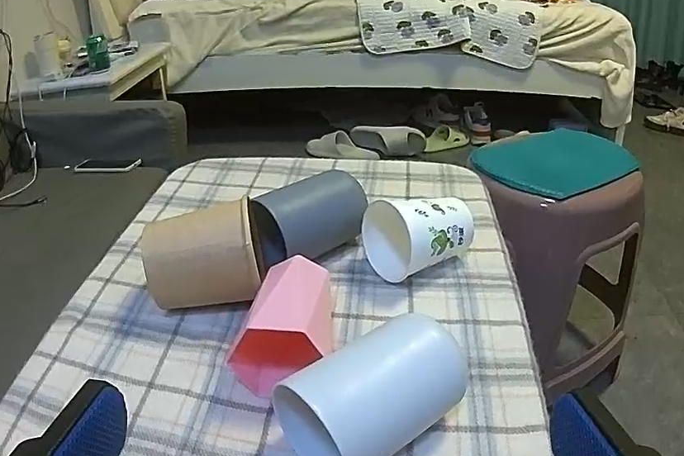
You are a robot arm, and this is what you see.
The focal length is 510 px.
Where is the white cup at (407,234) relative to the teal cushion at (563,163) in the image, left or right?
left

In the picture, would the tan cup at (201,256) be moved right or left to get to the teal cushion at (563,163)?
right

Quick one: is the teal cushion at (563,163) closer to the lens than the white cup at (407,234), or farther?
farther

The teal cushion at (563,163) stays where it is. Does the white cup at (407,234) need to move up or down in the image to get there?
up

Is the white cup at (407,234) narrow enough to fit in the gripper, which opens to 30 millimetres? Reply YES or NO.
NO

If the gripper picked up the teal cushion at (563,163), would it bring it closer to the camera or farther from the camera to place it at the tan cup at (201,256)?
closer

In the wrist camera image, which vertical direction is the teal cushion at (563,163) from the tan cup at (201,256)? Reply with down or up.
up

